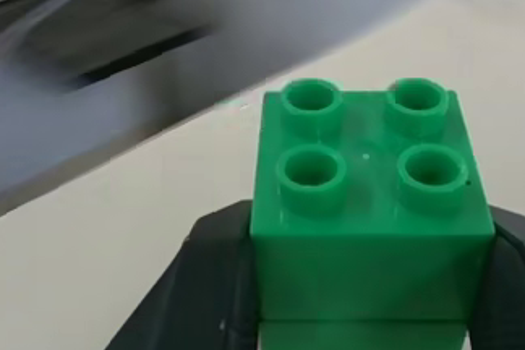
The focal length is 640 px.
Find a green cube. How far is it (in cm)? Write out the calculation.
Position in the image: (367, 217)
Edge pixels: (250, 231), (495, 231)
Size in the image = 495 - 250 = 245 px
Physical size ≈ 3.1 cm
Distance = focal length * physical size / size in the image = 640 * 3.1 / 245 = 8.1 cm
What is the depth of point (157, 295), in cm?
7.1
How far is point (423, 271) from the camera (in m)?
0.09
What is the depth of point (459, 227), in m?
0.08
